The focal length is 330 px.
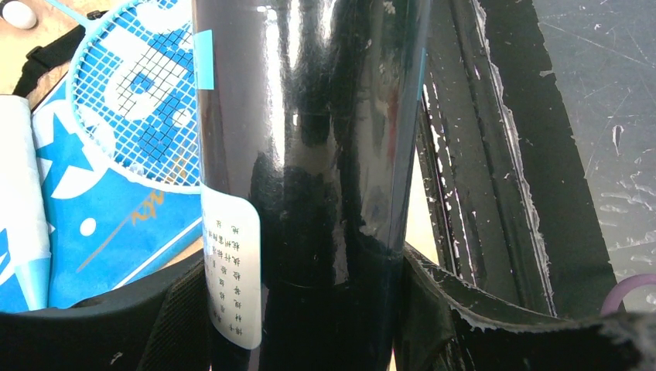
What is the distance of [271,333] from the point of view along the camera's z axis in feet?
0.284

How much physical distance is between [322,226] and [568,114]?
287 millimetres

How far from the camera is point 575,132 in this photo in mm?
270

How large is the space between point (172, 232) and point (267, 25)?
258mm

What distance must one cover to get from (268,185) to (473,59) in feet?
0.948

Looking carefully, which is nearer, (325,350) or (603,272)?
(325,350)

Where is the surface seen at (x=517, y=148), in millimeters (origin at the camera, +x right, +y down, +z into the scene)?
(153, -34, 274)

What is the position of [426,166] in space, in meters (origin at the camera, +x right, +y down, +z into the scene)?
(0.080, -0.019, 0.285)

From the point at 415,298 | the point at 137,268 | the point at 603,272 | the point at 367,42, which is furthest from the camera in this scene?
the point at 137,268

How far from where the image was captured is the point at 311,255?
8.0 centimetres

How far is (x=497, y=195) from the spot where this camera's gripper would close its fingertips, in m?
0.187

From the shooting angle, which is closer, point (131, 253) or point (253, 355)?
point (253, 355)

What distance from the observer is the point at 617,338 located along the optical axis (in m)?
0.040

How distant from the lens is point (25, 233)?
0.921ft

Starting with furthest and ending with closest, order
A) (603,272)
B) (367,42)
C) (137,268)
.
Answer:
(137,268) → (603,272) → (367,42)

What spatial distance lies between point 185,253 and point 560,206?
311 mm

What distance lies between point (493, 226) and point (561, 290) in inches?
2.54

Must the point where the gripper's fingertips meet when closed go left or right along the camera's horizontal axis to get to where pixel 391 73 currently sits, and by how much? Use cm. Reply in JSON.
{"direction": "right", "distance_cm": 2.1}

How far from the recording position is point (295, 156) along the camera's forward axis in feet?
0.242

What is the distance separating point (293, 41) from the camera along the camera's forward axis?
0.068 metres

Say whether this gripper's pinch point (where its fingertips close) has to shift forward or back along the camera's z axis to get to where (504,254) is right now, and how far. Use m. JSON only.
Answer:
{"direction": "forward", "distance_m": 0.110}

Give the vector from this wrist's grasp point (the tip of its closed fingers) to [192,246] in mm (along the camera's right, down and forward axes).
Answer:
(-115, 26, 141)

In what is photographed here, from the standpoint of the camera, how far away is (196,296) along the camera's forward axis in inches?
4.01

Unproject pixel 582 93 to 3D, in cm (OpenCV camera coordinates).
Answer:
(21.0, -8.0, 27.7)

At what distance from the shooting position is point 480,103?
11.36 inches

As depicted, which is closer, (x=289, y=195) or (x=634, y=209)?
(x=289, y=195)

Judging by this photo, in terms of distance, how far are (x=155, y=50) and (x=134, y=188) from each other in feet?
0.465
